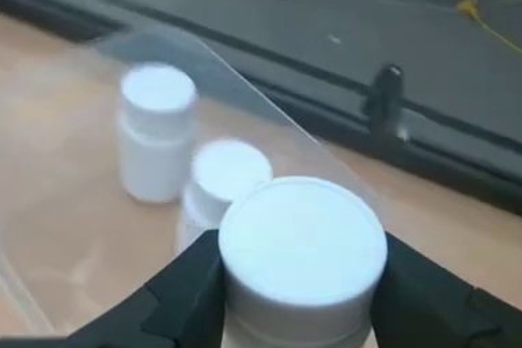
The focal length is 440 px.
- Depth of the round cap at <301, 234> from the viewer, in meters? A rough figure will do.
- around 0.09 m
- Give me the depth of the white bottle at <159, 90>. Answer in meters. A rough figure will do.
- around 0.21 m
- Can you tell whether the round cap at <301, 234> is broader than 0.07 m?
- nope
